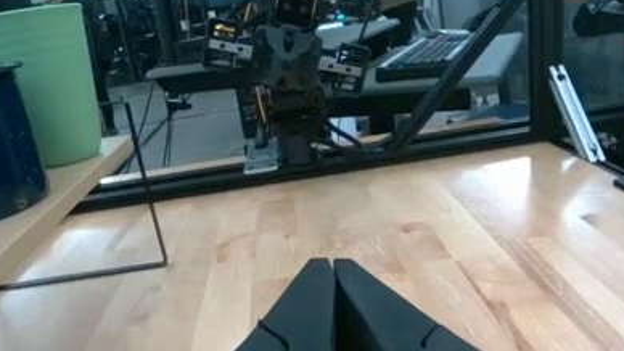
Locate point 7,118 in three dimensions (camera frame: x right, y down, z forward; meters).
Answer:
(-0.189, -0.035, 0.312)

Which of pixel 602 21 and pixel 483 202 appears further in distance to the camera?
pixel 602 21

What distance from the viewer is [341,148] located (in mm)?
795

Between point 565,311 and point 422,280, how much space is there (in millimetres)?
114

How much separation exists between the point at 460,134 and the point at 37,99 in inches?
23.99

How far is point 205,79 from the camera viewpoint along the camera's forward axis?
1.206m

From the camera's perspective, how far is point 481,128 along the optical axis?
82.2 centimetres

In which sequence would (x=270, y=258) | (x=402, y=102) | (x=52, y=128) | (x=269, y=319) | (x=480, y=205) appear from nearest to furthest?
(x=269, y=319), (x=52, y=128), (x=270, y=258), (x=480, y=205), (x=402, y=102)

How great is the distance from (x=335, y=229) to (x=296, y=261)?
7.8cm

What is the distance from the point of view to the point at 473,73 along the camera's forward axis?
2.908ft

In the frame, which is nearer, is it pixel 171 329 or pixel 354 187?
pixel 171 329

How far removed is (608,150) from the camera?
0.796m

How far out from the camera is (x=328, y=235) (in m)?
0.570

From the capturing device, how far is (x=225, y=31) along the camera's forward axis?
1.895ft

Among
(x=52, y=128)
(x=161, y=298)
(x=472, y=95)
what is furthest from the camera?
(x=472, y=95)

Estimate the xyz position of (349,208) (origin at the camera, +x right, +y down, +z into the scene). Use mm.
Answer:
(45, 40, 632)

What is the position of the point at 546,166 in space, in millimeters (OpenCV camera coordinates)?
(297, -11, 677)

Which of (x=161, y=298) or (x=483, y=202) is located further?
(x=483, y=202)

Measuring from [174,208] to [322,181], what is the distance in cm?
21.1

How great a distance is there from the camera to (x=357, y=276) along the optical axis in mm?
95

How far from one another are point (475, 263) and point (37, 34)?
0.407 meters

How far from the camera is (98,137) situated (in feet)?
1.479

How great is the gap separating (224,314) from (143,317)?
0.251 ft
